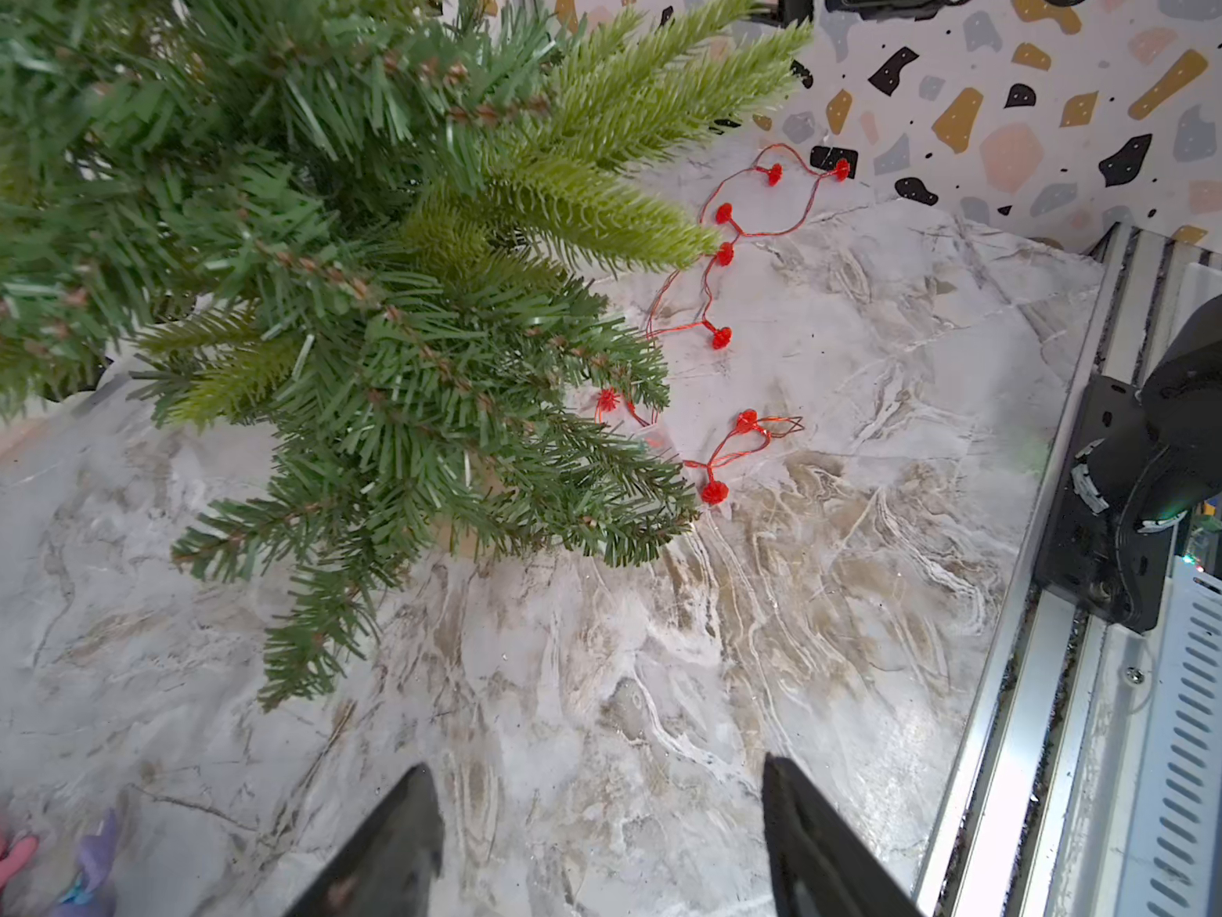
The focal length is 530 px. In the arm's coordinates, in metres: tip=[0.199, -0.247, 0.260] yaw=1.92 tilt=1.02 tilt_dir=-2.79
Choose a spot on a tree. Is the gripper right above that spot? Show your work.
Tree: pixel (268, 245)
Spot straight below the gripper: (610, 821)
Offset right in the image ~ -0.085 m
Offset up in the image ~ 0.114 m
Image right, in the arm's axes = (cos(yaw), sin(yaw)) = (cos(1.92), sin(1.92)) = (-0.342, 0.940)
Image up, in the arm's axes = (-sin(yaw), cos(yaw)) = (-0.940, -0.342)
Move = offset right * image right + offset up * image up = -0.085 * (-0.342, 0.940) + 0.114 * (-0.940, -0.342) = (-0.078, -0.119) m
Target = tip + move = (0.199, -0.247) + (-0.078, -0.119) = (0.121, -0.366) m
Distance to move = sqrt((-0.078)**2 + (-0.119)**2) = 0.142 m
Lined up (within 0.02 m)? 0.142 >= 0.02, so no
